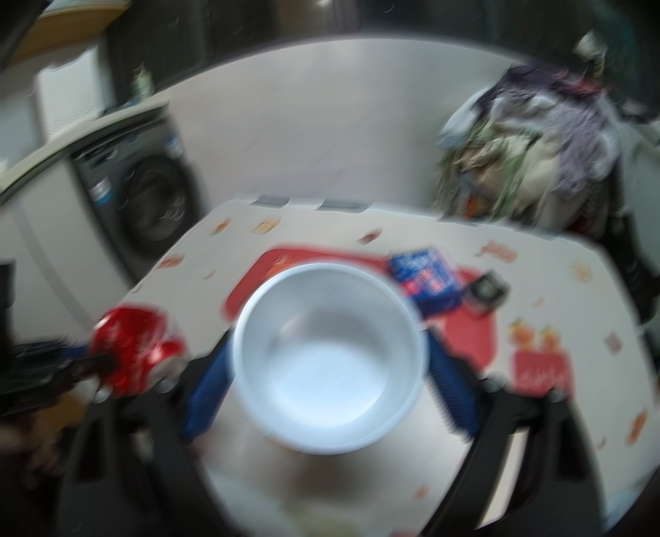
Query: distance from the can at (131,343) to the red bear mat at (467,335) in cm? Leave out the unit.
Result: 34.5
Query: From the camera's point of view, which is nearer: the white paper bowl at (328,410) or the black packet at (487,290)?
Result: white paper bowl
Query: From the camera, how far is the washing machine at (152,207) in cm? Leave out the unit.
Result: 98.7
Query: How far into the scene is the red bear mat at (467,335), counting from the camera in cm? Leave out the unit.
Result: 27.2
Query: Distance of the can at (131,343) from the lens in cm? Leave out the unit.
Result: 14.9
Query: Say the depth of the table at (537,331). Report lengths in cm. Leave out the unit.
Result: 24.8
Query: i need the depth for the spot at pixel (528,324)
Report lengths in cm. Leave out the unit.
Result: 25.9
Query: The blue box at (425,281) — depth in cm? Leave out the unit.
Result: 30.1
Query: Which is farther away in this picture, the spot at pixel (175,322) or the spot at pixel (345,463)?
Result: spot at pixel (175,322)
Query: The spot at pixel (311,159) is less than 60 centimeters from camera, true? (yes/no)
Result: no
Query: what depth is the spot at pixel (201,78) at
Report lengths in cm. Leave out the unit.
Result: 82.9
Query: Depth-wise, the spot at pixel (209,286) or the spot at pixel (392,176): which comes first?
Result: spot at pixel (209,286)
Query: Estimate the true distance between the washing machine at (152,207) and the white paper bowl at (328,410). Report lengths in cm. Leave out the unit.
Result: 127.7
